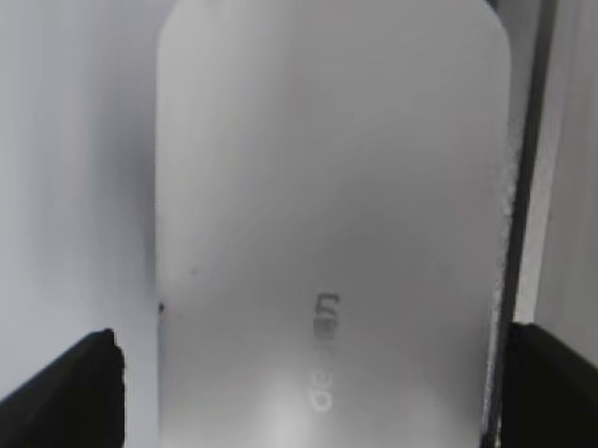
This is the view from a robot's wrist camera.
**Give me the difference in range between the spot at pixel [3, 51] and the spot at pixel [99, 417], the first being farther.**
36 mm

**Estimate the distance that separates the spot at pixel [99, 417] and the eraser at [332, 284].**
45 mm

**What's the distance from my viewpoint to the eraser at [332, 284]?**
118 mm

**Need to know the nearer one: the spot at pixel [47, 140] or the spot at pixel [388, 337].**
the spot at pixel [388, 337]

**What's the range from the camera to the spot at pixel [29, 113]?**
145 mm

